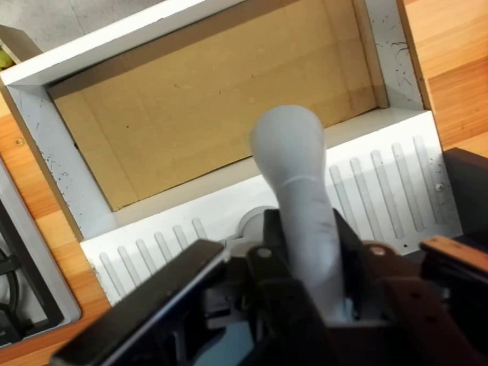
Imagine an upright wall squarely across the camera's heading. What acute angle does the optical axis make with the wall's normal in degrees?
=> 78
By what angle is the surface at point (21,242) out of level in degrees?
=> 45
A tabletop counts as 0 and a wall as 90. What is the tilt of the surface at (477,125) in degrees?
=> 0
